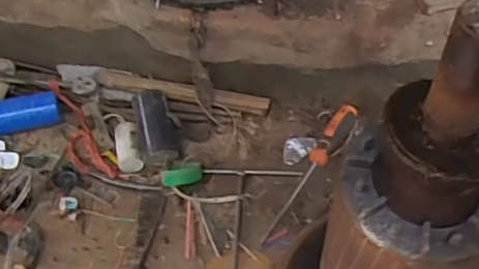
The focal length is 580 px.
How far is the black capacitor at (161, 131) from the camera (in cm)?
83.9
